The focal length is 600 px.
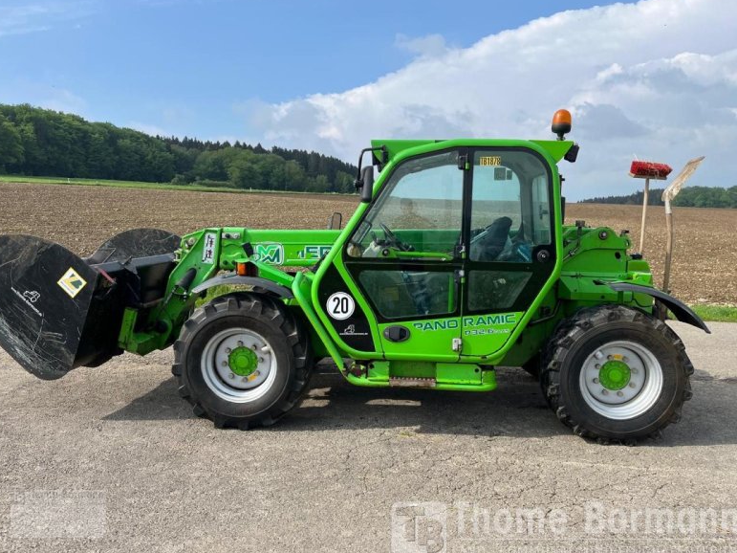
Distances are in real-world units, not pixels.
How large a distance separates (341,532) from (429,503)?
22.6 inches

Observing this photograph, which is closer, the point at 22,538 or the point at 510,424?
the point at 22,538

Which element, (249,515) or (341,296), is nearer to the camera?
(249,515)

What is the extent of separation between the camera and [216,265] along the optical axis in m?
5.03

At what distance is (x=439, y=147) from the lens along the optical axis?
4248 mm

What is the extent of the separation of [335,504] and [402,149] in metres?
2.53

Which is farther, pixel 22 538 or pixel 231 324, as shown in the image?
pixel 231 324

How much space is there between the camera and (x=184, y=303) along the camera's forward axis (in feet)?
16.5

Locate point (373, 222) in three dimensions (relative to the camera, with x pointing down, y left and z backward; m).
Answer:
(-0.39, -0.03, -4.35)

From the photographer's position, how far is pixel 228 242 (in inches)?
198

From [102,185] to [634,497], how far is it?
55786mm

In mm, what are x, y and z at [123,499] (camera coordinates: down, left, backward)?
(1244, 1364, -3353)

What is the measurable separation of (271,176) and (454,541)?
76.7m

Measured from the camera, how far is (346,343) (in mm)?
4425

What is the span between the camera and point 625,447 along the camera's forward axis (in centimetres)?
422

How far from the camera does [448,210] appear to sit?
4289 millimetres

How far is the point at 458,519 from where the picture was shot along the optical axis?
3.22m

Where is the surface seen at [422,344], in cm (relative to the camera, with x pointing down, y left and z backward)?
(50, -40, -437)

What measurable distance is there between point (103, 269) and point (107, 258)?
3.84 ft

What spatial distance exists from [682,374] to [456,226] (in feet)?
6.18

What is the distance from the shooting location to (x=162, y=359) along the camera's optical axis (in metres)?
6.12
